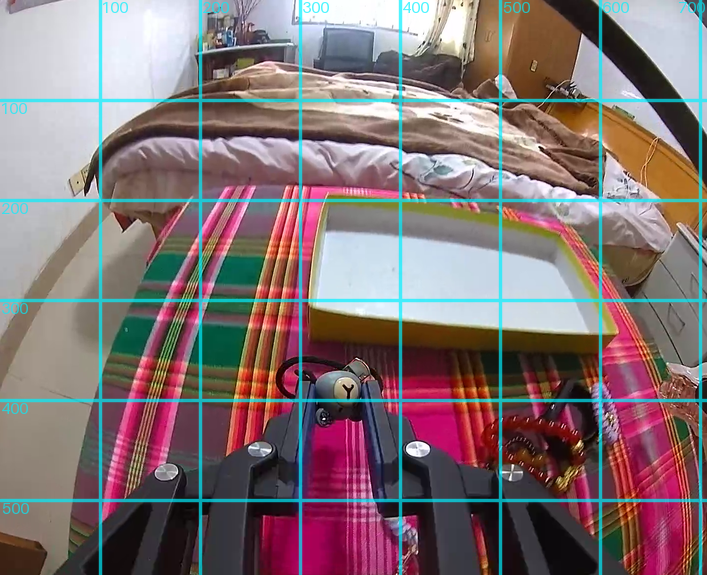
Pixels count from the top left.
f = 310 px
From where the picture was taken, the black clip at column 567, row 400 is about 17.5 cm away.
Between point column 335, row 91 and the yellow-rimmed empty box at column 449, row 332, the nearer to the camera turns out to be the yellow-rimmed empty box at column 449, row 332.
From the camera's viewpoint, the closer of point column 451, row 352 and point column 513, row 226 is point column 451, row 352.
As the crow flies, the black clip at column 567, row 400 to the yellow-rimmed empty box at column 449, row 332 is 11.0 cm.
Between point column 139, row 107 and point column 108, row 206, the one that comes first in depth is point column 108, row 206.
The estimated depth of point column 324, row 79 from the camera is 110.5 cm.
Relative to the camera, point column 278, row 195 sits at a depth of 34.0 cm.
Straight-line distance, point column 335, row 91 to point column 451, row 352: 100.8 cm.
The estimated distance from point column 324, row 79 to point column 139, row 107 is 110.5 cm.
